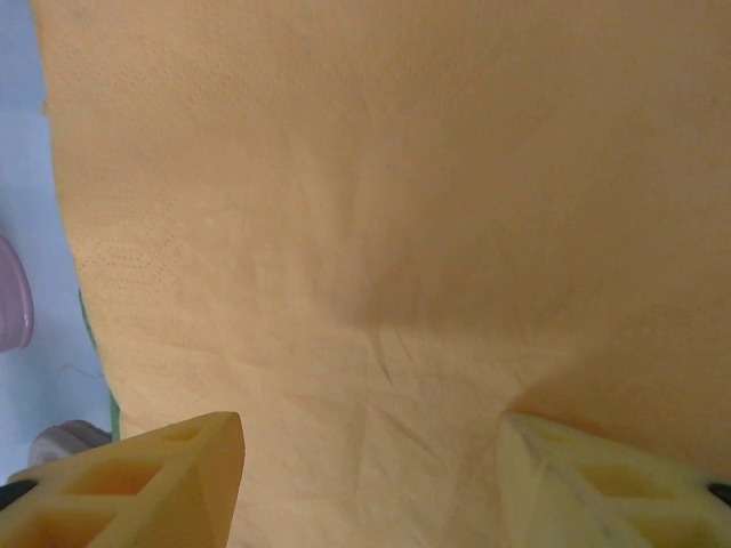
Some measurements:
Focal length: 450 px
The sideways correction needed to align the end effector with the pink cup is 245 mm left.
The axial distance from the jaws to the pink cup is 196 mm.
